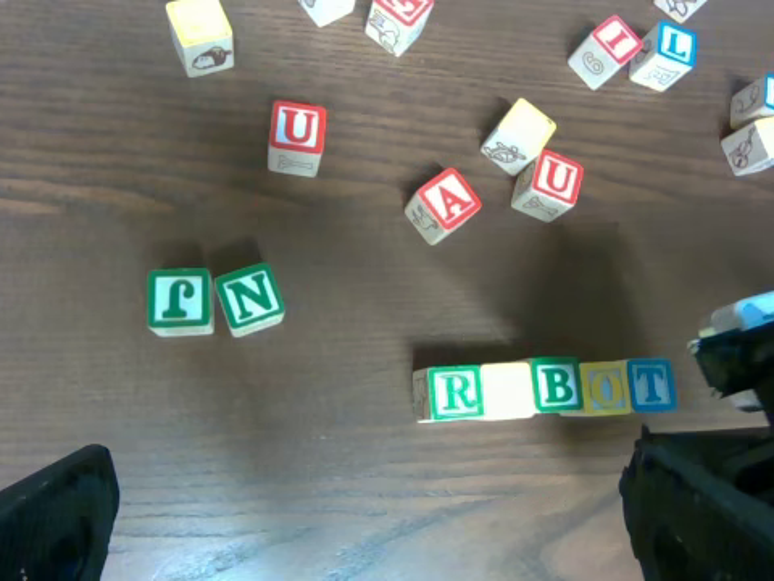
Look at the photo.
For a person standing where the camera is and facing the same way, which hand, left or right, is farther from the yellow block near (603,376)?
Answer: left
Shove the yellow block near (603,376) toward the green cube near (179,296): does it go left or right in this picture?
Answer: left
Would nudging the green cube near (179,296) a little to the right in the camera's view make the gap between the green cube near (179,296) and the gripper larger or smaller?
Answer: smaller
